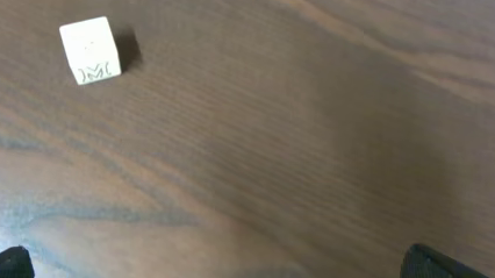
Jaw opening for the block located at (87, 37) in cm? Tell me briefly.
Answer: I'd put it at 3.0 cm.
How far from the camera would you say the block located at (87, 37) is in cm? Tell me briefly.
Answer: The depth is 23.9 cm.
